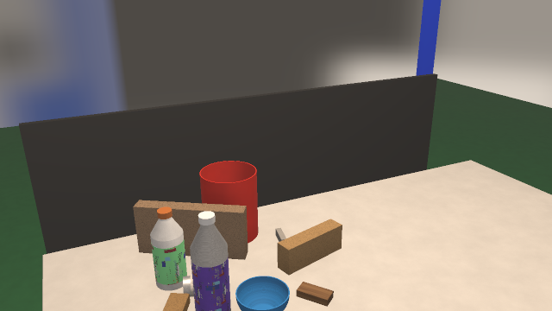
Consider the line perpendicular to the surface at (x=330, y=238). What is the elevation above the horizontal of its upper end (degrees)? 0°.
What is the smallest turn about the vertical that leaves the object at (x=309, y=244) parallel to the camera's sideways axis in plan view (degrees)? 39°.
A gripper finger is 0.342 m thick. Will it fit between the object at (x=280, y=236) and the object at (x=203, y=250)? No.
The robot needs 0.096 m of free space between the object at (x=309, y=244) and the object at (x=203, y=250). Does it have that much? Yes.
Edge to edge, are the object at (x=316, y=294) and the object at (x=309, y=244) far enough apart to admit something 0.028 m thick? Yes.
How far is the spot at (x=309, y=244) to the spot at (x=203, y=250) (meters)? 0.298 m.
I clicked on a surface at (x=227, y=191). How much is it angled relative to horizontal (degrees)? 90°.
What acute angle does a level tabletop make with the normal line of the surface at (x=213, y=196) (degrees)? 0°.
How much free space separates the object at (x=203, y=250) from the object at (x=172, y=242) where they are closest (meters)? 0.080 m.
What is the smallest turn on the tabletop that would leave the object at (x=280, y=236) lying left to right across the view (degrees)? 75°.
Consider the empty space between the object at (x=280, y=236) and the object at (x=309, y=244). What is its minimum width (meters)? 0.056 m.
